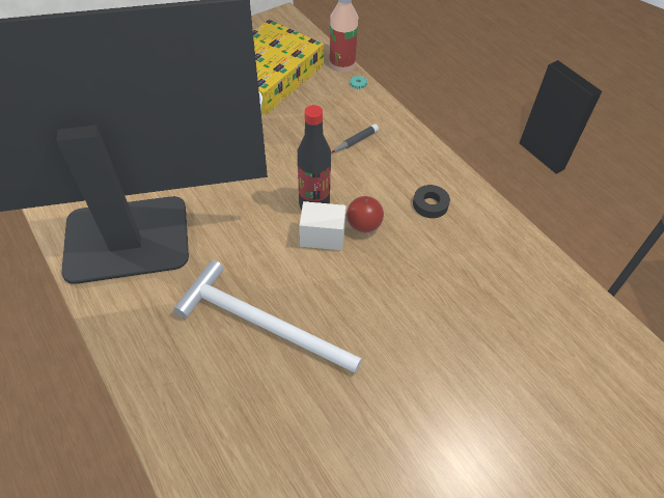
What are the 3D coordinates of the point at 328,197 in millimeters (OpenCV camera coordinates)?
(-7, -97, 1117)

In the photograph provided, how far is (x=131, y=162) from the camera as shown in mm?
938

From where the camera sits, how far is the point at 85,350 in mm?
1994

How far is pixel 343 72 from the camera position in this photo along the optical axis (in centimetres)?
138.9

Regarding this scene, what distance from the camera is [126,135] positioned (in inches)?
35.18

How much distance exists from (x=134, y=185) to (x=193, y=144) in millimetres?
132

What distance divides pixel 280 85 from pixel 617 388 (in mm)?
879

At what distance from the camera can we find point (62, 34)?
0.75 meters

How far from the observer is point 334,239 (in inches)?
41.72

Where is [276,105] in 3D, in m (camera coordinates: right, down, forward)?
(-0.124, -0.319, 1.315)

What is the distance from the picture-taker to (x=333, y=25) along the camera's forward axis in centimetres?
130.3

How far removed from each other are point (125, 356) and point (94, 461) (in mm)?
1022

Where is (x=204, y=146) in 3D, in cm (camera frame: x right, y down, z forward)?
(-20.3, -16.3, 94.2)

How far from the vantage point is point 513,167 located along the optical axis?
2535 mm

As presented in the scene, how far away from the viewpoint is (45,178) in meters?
0.93

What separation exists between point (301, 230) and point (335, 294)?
0.13 metres

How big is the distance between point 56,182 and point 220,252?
0.969ft

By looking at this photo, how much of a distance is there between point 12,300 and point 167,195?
1282 mm
